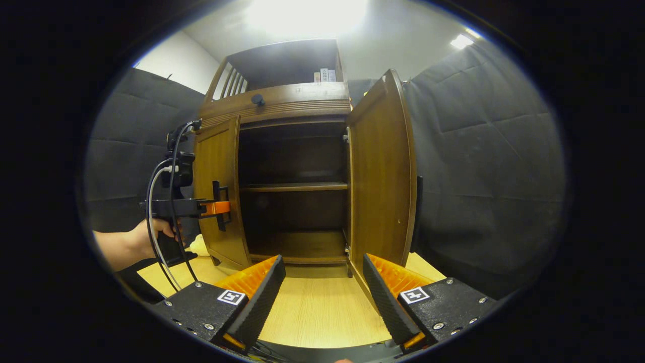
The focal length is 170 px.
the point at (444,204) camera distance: 682 millimetres
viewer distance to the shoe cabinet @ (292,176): 781 millimetres
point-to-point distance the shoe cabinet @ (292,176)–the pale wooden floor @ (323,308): 650 millimetres
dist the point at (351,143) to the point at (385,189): 223 millimetres
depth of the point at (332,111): 418 millimetres
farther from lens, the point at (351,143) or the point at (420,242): The point at (420,242)
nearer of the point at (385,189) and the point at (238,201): The point at (385,189)
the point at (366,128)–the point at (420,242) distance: 913 millimetres
